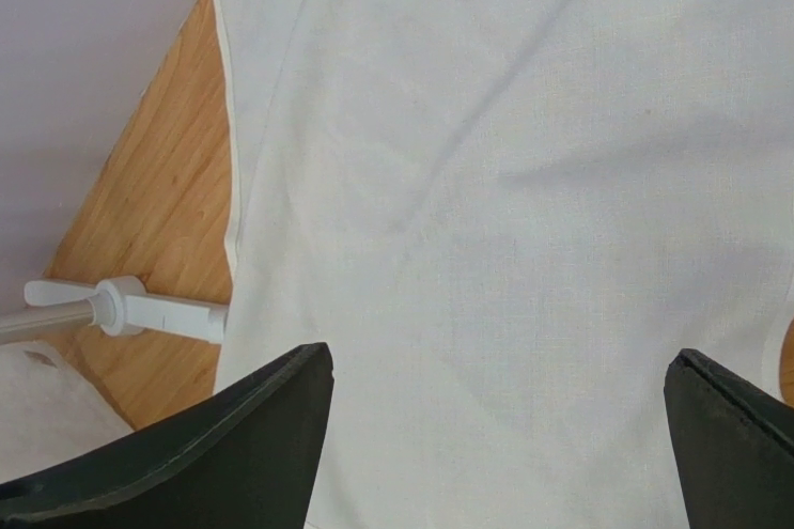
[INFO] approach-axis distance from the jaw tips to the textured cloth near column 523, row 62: 28.2 centimetres
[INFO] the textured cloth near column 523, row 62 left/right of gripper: right
